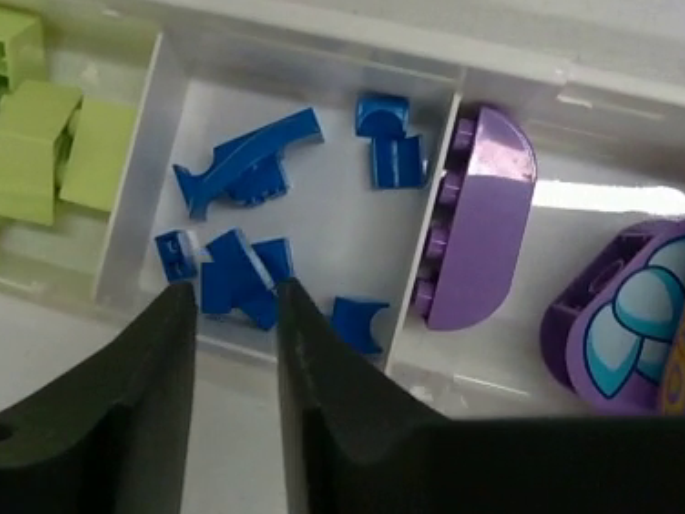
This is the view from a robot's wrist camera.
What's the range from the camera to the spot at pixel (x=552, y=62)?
Roughly 175 millimetres.
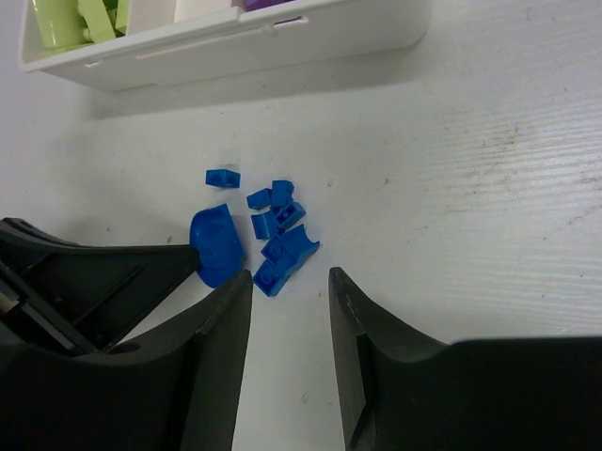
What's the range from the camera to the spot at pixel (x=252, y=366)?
Roughly 230 millimetres.
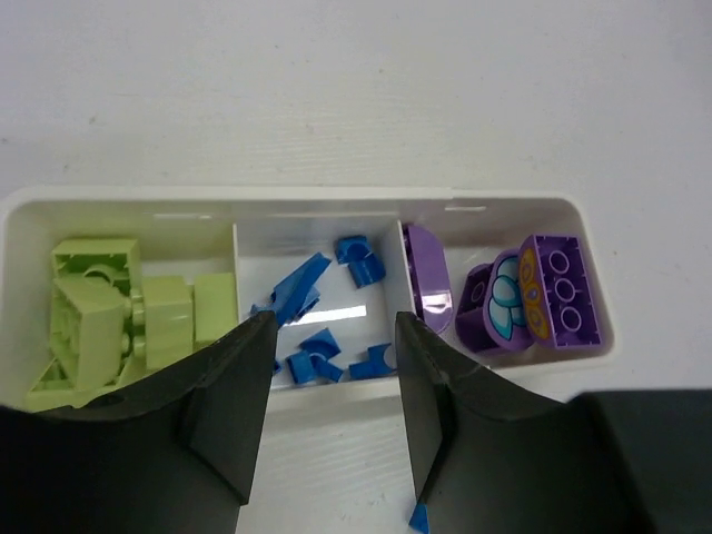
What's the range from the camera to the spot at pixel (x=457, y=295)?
Roughly 279 millimetres.
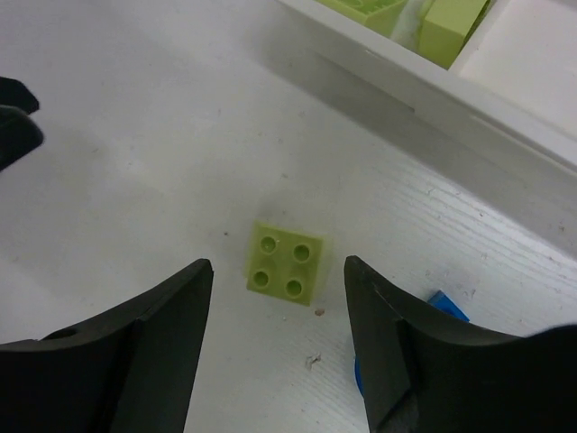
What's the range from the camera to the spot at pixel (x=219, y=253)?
Roughly 212 millimetres.
